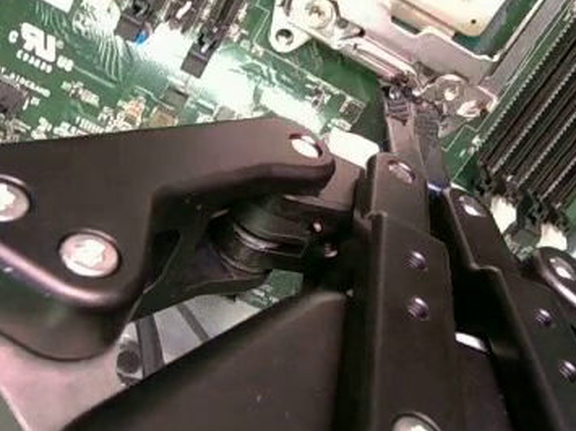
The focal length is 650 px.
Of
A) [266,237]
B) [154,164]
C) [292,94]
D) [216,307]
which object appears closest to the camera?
[154,164]

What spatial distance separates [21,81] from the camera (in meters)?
0.208

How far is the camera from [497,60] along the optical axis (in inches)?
7.33

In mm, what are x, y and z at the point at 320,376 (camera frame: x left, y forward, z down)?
(-4, 78, 19)

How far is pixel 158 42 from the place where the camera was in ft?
0.601

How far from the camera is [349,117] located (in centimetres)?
20.4

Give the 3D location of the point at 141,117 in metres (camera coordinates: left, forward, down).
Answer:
(0.047, 0.211, -0.032)

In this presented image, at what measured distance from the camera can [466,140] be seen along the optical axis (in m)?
0.204

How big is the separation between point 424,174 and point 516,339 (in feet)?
0.169

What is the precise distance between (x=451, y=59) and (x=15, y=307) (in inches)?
5.85

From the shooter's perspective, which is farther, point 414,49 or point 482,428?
point 414,49

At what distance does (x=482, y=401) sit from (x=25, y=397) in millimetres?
55

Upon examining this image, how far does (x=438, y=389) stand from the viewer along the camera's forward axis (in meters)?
0.074

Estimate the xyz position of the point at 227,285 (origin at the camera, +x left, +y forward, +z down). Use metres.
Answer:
(0.010, 0.114, 0.012)

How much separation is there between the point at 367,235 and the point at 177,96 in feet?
0.399

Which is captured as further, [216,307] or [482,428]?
[216,307]

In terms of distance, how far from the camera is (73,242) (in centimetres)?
7.4

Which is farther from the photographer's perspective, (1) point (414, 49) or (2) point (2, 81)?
(2) point (2, 81)

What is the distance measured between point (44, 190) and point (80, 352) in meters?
0.020

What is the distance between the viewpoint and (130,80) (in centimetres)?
20.4

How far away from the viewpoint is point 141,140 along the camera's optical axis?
3.82 inches

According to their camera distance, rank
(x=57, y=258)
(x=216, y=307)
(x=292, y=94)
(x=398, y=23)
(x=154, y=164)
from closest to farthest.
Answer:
(x=57, y=258), (x=154, y=164), (x=398, y=23), (x=292, y=94), (x=216, y=307)
